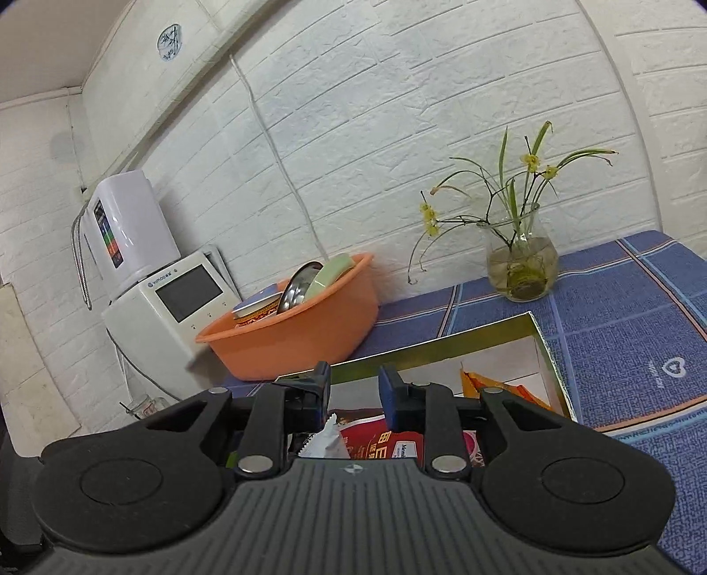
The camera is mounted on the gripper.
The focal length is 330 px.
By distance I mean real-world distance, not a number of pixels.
* **distance from the spot at (x=168, y=69) to the spot at (x=598, y=90):** 0.996 m
* **further back: the spot at (x=493, y=440) or the spot at (x=342, y=276):** The spot at (x=342, y=276)
* **the spot at (x=598, y=90) depth:** 0.351 m
* **depth reading for the spot at (x=549, y=468):** 0.048 m
* **the spot at (x=208, y=116) depth estimate:** 0.663 m
* **range the spot at (x=342, y=276) to the spot at (x=208, y=116):** 0.549 m
* **deeper object, the spot at (x=168, y=69) vs the spot at (x=630, y=257):** The spot at (x=168, y=69)
